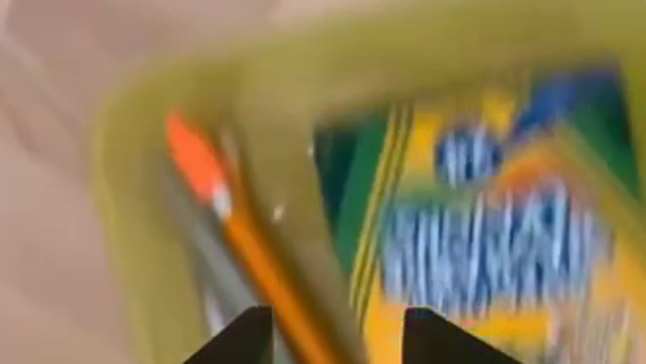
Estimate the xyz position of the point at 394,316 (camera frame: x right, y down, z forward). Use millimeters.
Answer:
(18, 34, 160)

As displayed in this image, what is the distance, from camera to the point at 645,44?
0.146 metres

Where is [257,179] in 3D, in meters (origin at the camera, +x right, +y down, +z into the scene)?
(-0.019, -0.001, 0.186)

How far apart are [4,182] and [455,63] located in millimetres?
149

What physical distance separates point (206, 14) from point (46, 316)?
0.114 meters

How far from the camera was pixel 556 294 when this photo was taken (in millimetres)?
152

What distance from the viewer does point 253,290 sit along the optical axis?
0.179m

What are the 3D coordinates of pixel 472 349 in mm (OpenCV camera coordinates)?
(21, 23, 88)

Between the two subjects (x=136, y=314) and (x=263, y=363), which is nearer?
(x=263, y=363)

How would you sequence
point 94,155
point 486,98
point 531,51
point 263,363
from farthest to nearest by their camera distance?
point 94,155 → point 531,51 → point 486,98 → point 263,363

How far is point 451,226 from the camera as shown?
0.509 ft

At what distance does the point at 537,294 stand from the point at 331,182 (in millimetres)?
56

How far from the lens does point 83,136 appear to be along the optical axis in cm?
20.0

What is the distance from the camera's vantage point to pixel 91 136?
199 millimetres

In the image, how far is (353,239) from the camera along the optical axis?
0.525 feet

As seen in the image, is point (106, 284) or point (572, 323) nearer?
point (572, 323)

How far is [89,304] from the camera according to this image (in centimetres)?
20.6

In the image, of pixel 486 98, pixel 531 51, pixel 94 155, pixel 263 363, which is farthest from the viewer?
pixel 94 155

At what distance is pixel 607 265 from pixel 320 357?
0.079m

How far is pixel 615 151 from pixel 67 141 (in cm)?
15.8

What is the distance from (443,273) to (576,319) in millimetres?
33

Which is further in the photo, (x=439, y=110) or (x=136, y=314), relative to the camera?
(x=136, y=314)

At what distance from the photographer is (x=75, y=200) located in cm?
20.3
